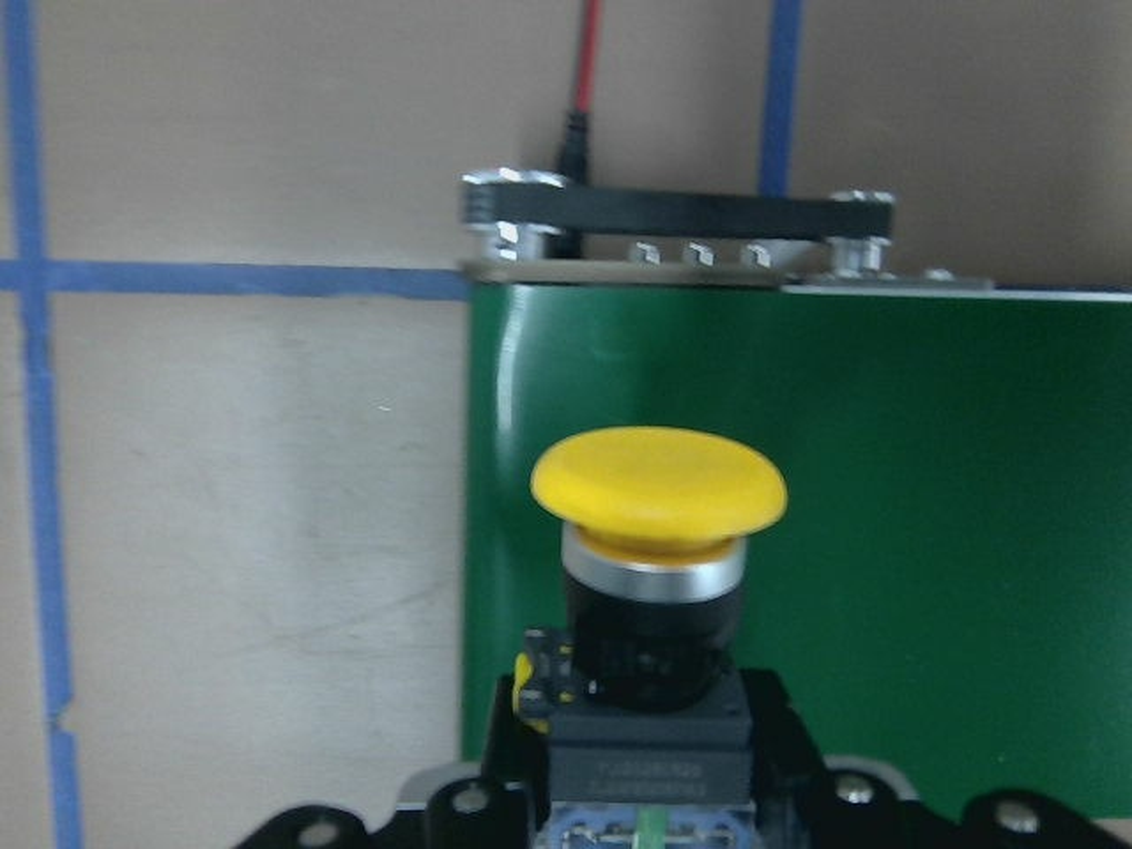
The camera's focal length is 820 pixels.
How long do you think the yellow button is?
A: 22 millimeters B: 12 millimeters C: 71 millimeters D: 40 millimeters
D

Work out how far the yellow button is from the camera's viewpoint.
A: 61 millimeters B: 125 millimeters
B

